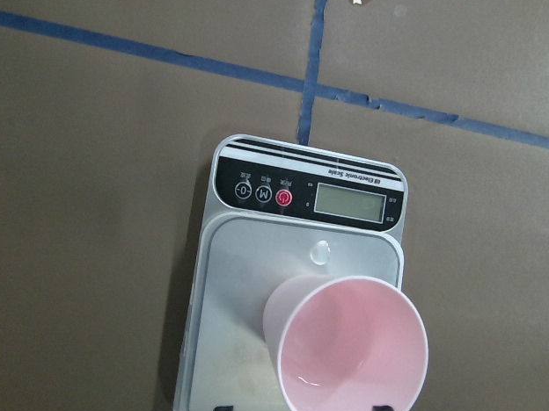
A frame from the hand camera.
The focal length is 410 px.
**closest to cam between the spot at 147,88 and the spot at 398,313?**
the spot at 398,313

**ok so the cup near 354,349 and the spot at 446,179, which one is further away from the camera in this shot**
the spot at 446,179

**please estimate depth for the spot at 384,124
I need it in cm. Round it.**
35 centimetres

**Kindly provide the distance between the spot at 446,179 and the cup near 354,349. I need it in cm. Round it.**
18 centimetres

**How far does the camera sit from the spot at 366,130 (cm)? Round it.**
35 centimetres

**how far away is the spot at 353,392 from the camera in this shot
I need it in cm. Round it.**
28 centimetres

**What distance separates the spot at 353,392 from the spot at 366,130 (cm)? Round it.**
21 centimetres

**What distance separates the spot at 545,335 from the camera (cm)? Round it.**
39 centimetres

